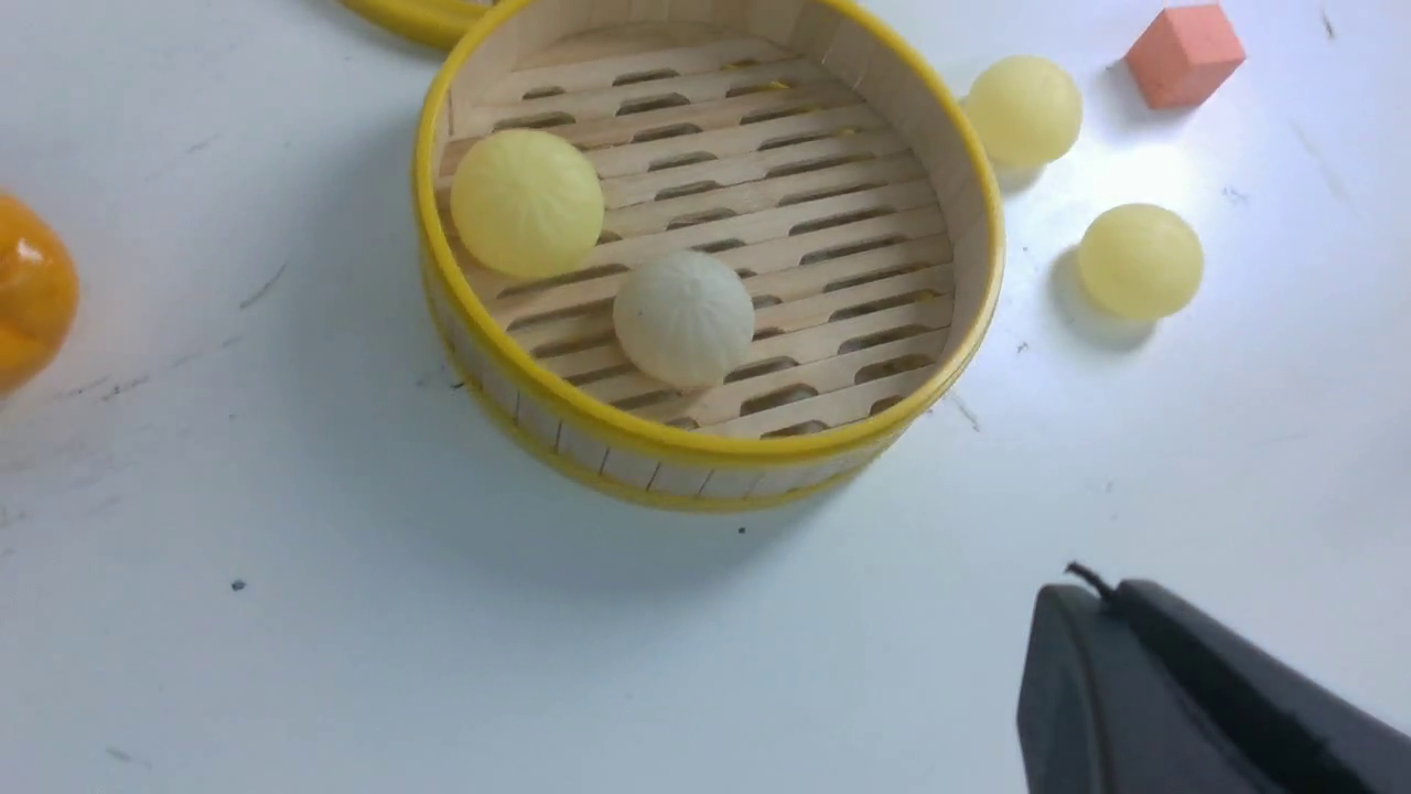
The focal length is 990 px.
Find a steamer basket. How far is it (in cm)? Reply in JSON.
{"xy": [766, 125], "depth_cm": 43.2}
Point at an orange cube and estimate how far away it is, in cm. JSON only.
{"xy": [1187, 53], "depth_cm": 48.6}
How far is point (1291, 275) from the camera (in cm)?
49.6
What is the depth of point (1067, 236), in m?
0.479
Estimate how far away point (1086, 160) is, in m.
0.499
